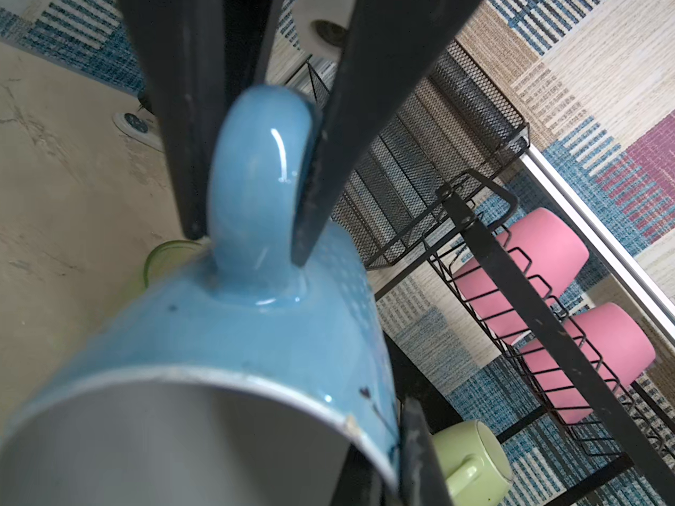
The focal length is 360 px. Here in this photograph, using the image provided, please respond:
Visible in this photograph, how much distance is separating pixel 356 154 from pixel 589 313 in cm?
36.9

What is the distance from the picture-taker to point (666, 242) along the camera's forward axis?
0.490 m

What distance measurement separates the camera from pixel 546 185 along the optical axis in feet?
1.691

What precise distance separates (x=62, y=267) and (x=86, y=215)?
0.062 metres

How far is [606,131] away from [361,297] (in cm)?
62.7

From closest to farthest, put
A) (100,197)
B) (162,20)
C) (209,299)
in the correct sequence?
1. (162,20)
2. (209,299)
3. (100,197)

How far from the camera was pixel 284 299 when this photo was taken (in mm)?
86

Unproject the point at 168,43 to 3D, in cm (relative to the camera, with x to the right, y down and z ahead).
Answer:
(-2.8, -3.3, 6.3)

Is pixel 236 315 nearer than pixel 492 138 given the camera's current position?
Yes

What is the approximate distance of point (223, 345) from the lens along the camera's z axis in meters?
0.074

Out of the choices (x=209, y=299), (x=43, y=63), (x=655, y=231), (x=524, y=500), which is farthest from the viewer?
(x=524, y=500)

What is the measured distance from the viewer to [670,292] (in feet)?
1.616

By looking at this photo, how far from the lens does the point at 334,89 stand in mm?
63

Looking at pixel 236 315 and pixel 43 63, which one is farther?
pixel 43 63

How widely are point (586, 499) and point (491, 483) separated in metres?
0.385

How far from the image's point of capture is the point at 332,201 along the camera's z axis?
7.9cm

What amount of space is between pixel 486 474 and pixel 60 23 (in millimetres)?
681

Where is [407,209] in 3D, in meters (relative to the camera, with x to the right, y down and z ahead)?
(0.135, -0.078, 0.658)

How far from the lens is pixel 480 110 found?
1.823ft

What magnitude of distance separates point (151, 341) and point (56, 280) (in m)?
0.271

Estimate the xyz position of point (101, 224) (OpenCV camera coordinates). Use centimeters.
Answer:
(-20.4, -2.5, 35.0)

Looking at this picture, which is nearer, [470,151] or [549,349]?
[549,349]

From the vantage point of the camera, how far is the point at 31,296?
27.2cm
